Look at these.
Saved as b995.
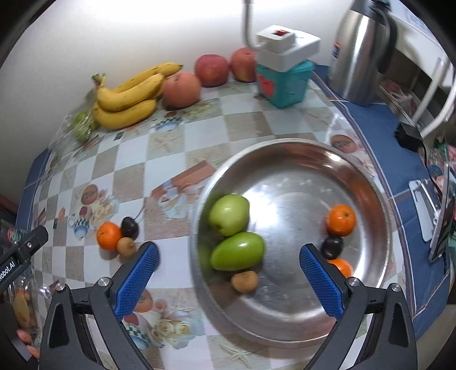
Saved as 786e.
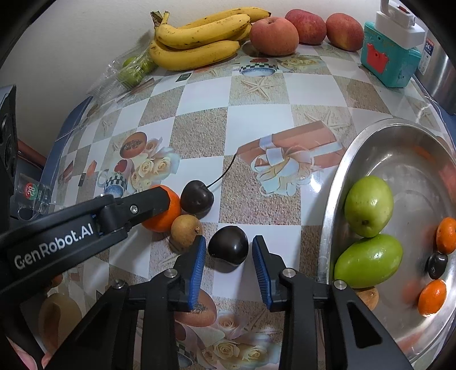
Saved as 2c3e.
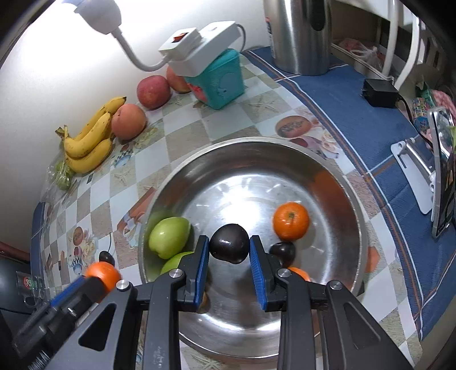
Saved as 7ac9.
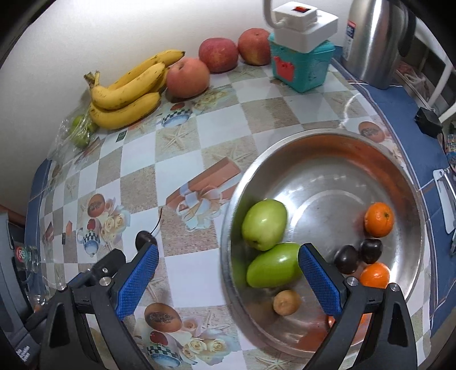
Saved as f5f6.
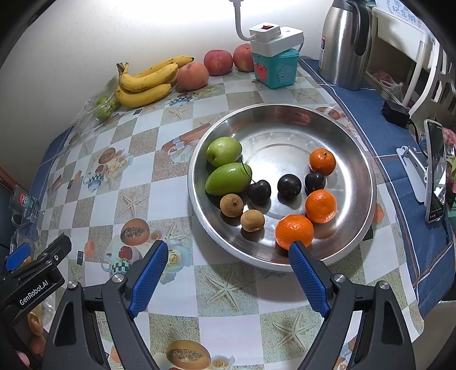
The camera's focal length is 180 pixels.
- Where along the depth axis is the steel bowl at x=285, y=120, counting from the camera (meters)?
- 0.244 metres.
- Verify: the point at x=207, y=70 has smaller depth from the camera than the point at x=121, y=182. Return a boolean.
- False
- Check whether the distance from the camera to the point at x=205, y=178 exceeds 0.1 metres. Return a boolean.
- True
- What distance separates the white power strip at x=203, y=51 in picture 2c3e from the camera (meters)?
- 0.161 metres.
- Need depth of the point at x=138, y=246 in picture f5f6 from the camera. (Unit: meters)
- 0.207 metres.
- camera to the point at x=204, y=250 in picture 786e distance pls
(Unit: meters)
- 0.115 metres.
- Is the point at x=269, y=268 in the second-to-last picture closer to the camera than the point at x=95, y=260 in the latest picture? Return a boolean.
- True
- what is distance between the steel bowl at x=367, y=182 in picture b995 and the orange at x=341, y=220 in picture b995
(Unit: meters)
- 0.069 metres.
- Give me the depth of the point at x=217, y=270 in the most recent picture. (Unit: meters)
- 0.182 metres.
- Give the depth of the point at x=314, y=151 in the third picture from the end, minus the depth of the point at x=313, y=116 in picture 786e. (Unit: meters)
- 0.049 metres.
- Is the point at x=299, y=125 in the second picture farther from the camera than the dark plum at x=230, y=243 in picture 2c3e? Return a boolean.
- True
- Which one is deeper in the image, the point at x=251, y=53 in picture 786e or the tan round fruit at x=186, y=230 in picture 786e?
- The point at x=251, y=53 in picture 786e.
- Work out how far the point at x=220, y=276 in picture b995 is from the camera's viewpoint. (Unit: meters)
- 0.170 metres.
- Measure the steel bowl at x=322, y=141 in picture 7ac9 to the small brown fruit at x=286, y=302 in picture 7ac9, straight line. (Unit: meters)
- 0.166 metres.
